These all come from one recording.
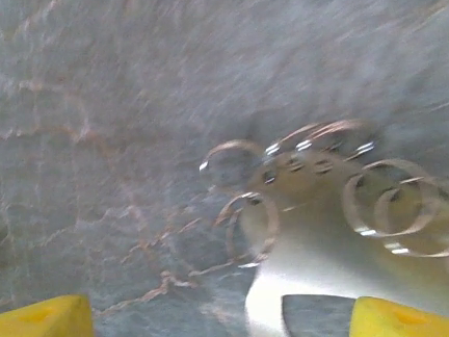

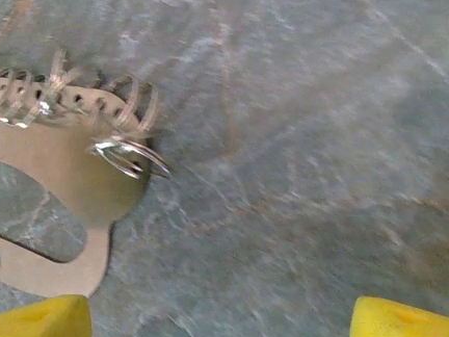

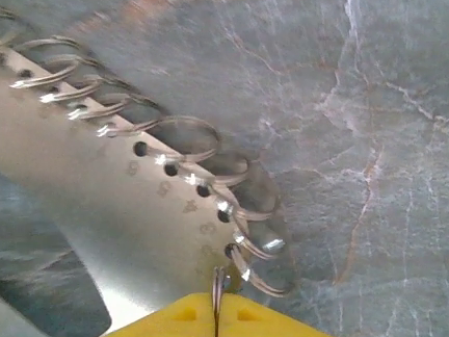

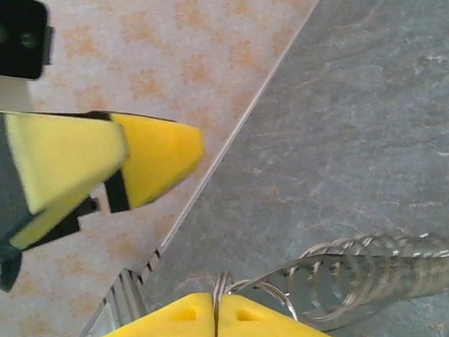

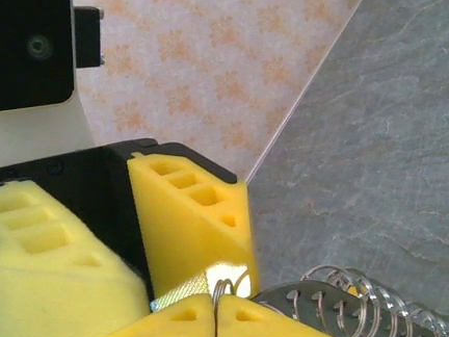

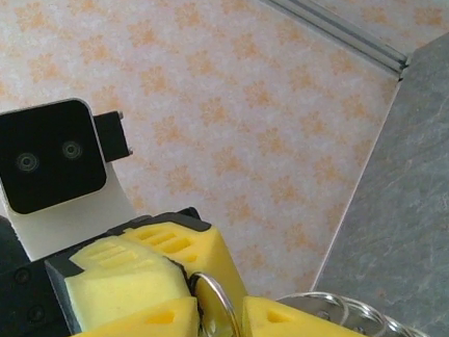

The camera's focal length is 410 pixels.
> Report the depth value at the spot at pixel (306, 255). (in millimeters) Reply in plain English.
784 mm from the camera.
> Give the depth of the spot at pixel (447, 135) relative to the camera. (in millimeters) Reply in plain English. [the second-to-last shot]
Depth: 406 mm.
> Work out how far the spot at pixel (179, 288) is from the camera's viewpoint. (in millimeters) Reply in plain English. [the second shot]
Estimated at 125 mm.
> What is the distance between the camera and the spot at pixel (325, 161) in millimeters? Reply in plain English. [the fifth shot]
Approximately 551 mm.
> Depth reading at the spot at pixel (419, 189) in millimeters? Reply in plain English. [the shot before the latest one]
The depth is 403 mm.
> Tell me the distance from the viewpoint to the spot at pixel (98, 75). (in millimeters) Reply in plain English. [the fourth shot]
It's roughly 668 mm from the lens.
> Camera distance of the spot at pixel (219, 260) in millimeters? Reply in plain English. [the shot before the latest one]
The depth is 107 mm.
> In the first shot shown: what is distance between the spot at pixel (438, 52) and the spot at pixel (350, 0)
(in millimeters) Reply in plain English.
Best guess: 29 mm.
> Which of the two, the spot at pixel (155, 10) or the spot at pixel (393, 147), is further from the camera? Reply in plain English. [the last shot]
The farther one is the spot at pixel (155, 10).
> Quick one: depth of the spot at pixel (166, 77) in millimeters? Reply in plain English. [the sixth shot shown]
Looks like 752 mm.
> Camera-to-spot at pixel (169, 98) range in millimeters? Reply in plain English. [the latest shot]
The depth is 752 mm.
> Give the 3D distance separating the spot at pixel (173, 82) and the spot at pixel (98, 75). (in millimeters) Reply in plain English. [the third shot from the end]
I get 127 mm.
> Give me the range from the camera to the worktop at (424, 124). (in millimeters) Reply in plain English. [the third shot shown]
It's roughly 120 mm from the lens.
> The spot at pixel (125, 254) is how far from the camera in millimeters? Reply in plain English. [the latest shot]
It's 127 mm away.
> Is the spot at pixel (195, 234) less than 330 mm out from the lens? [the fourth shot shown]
Nope
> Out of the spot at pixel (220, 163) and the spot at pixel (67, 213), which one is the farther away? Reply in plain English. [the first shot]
That's the spot at pixel (67, 213).
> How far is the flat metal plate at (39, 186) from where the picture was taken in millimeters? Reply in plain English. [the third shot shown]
The depth is 124 mm.
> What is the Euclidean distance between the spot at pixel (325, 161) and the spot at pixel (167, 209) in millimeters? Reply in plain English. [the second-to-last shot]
Estimated: 454 mm.
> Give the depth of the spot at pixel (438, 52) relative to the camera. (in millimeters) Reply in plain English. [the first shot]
Somewhere near 109 mm.
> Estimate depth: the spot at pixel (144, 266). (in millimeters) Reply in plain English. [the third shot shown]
Estimated at 122 mm.
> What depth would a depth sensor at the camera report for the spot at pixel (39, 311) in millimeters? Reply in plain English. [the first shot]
81 mm or so.
